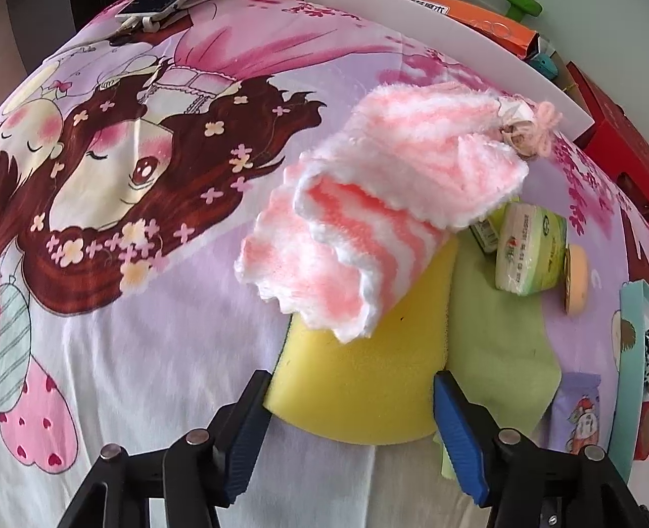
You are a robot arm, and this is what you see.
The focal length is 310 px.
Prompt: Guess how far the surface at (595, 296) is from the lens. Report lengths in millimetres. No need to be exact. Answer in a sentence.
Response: The surface at (595, 296) appears at a camera distance of 188 mm.

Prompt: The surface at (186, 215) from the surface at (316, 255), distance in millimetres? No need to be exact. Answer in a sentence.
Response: The Euclidean distance from the surface at (186, 215) to the surface at (316, 255) measures 84 mm.

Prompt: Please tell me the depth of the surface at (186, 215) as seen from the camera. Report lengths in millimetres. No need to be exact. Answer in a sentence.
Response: From where the picture was taken, the surface at (186, 215) is about 144 mm away.

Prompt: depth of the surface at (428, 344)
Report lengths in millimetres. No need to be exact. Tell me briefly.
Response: The depth of the surface at (428, 344) is 112 mm.

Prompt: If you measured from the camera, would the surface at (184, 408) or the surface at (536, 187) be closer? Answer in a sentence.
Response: In the depth comparison of the surface at (184, 408) and the surface at (536, 187), the closer one is the surface at (184, 408).

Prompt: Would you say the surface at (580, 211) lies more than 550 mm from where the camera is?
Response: No.

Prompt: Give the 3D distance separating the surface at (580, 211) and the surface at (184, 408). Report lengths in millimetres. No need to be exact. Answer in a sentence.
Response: The vector from the surface at (580, 211) to the surface at (184, 408) has a length of 346 mm.

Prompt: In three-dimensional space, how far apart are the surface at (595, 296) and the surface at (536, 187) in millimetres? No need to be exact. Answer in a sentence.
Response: The estimated distance from the surface at (536, 187) to the surface at (595, 296) is 107 mm.

